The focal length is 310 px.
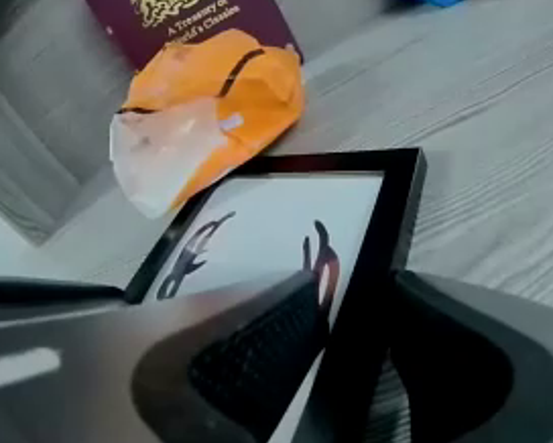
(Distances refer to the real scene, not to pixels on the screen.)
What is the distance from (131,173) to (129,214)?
0.089 meters

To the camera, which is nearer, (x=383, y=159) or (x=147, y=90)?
(x=383, y=159)

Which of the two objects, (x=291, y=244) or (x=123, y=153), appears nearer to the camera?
(x=291, y=244)

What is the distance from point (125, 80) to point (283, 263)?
340 mm

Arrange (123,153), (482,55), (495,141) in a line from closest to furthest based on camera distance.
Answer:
(495,141), (482,55), (123,153)

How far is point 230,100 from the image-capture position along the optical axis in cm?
18.3

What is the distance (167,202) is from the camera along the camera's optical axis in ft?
0.657

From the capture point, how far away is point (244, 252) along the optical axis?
6.43 inches

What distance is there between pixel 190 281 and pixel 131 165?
8.9cm

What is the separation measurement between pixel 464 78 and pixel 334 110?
0.097 meters

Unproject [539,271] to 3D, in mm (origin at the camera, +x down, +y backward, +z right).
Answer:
(23, -84, 87)

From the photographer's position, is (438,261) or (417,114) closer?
(438,261)

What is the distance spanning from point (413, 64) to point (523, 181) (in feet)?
0.461

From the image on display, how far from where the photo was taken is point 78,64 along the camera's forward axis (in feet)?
1.107

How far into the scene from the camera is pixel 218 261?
0.171 m

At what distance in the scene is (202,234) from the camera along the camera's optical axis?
0.184 metres

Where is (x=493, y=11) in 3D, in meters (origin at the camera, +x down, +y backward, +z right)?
(-0.173, -0.176, 0.181)

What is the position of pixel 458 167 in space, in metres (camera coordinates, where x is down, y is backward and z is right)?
(-0.022, -0.126, 0.084)

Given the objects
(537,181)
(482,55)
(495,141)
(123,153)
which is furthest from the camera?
(123,153)

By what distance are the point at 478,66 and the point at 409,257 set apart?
139mm

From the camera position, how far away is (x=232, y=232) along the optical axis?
17.2cm

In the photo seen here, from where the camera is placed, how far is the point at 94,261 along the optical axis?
0.261 metres

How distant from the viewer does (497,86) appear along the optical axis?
0.443 ft
